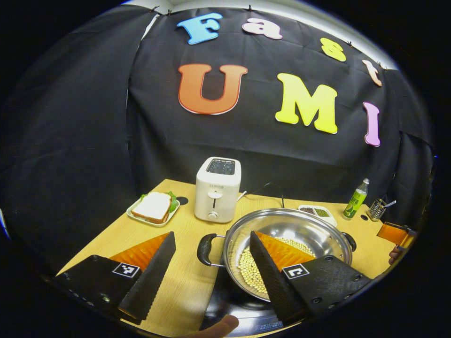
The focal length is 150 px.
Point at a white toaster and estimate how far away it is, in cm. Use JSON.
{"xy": [220, 172], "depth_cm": 42.9}
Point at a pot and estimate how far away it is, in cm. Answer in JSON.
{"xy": [286, 223], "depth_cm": 32.8}
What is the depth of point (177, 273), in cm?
23.6
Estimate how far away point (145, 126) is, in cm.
64.8
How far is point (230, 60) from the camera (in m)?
0.523
